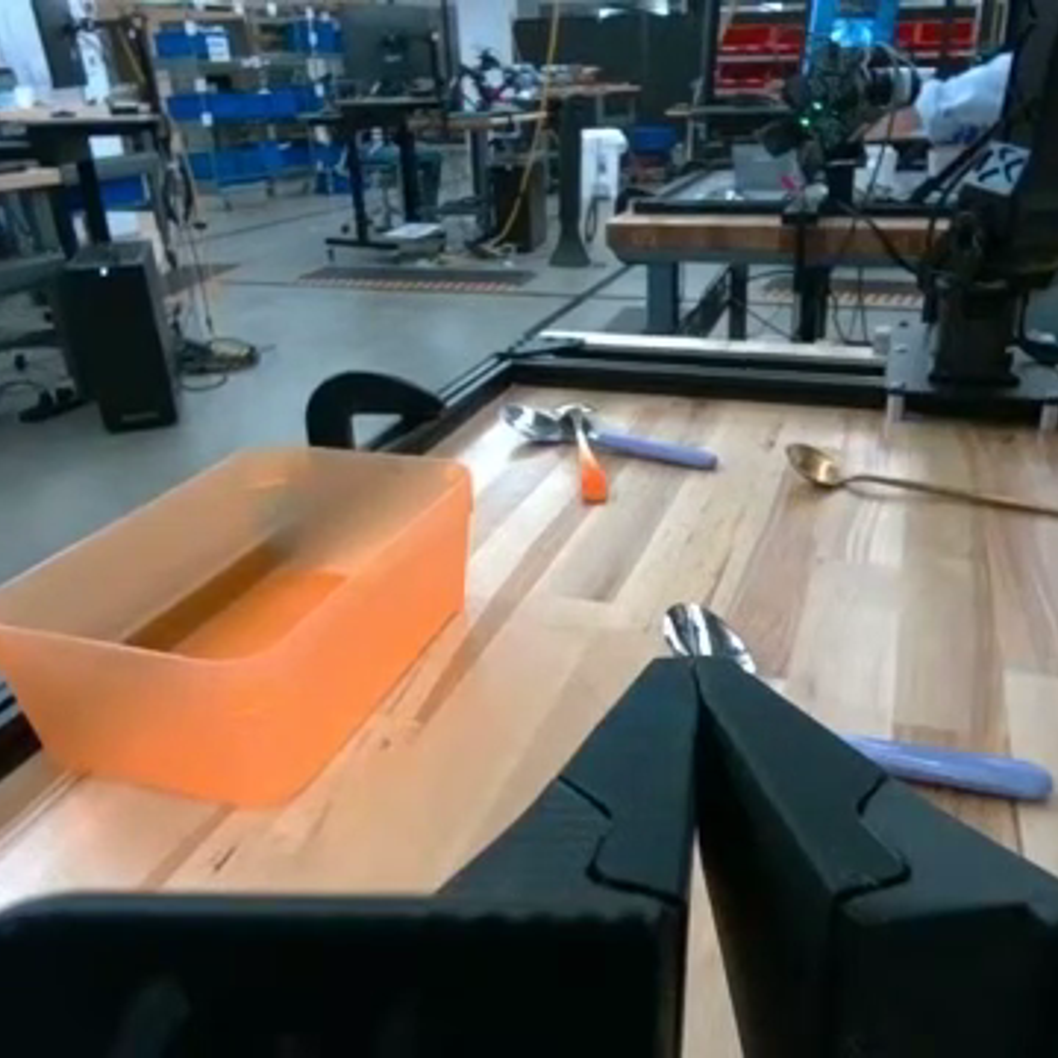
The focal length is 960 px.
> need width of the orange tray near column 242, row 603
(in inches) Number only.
7.5
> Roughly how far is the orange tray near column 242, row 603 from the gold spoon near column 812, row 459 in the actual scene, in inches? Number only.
13.6
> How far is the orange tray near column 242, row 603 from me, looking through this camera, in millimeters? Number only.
466
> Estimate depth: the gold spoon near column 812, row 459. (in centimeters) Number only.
60.1
